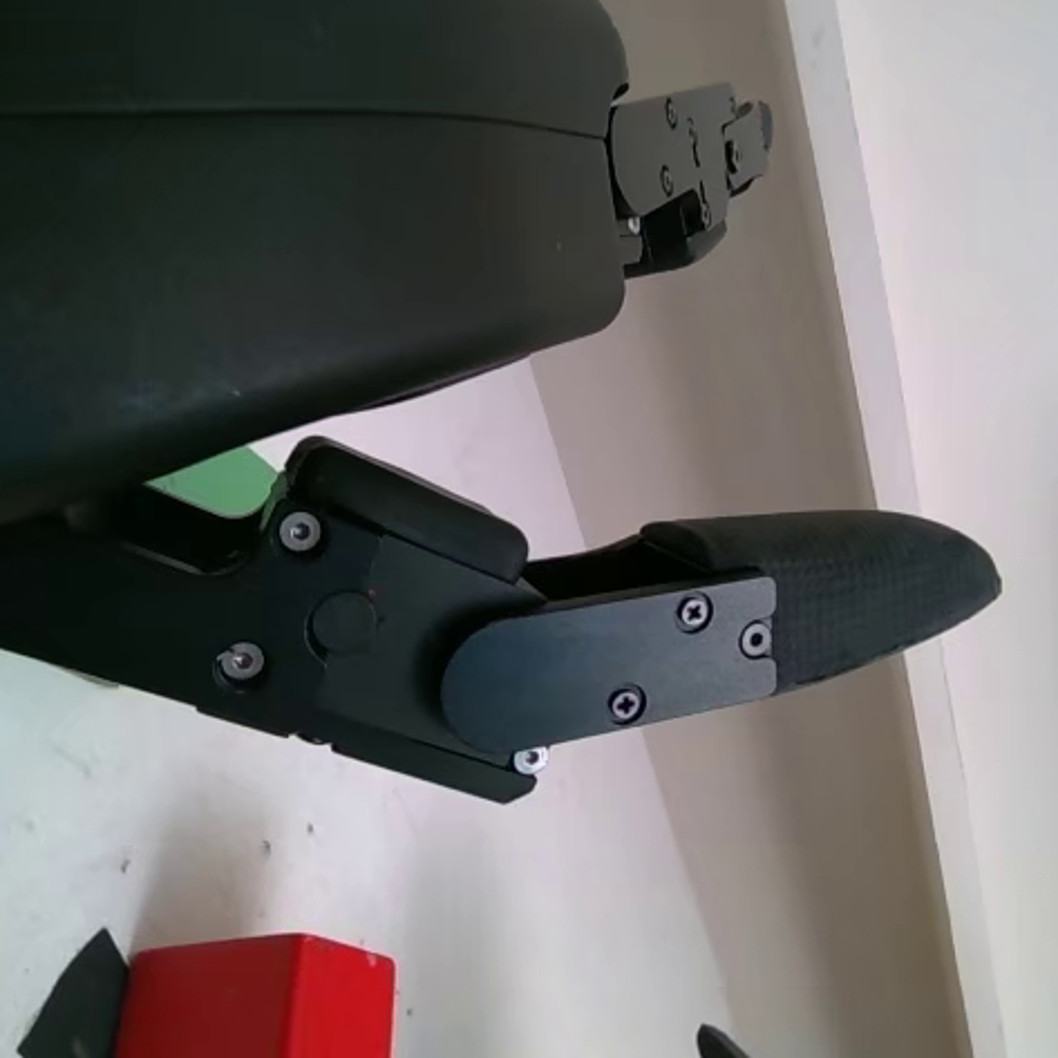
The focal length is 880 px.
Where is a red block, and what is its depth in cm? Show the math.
Pixel: (282, 996)
Opposite edges: (126, 996), (392, 996)
Size in pixels = 392 − 126 = 266 px
True size ≈ 6.0 cm
Distance = focal length × true size ÷ size in pixels = 880 × 6.0 ÷ 266 = 19.8 cm
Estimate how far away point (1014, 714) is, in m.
0.704
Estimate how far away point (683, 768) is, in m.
0.733
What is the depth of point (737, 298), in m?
0.615
